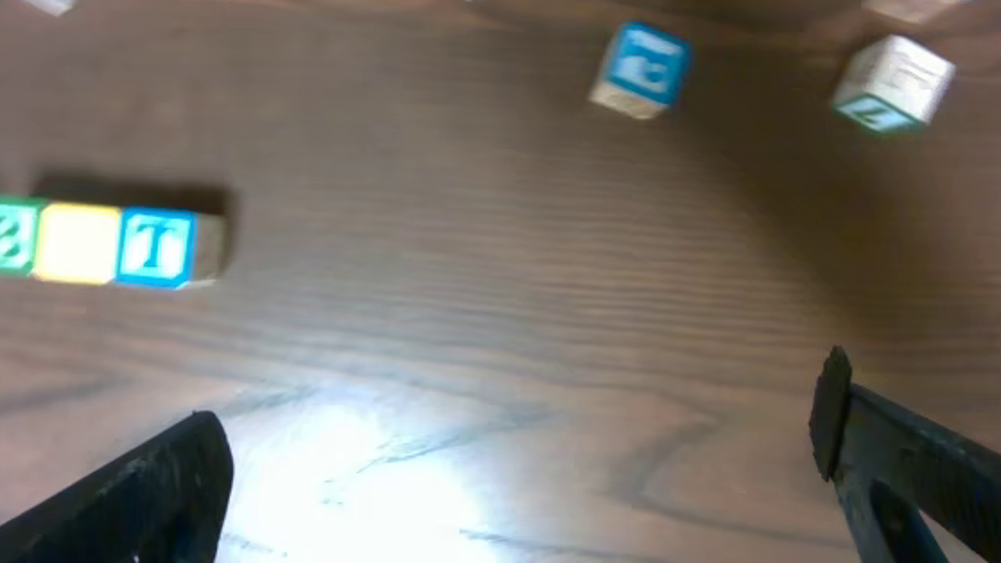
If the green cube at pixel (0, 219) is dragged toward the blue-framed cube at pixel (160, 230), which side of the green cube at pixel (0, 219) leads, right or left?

right

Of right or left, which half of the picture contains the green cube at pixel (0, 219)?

left

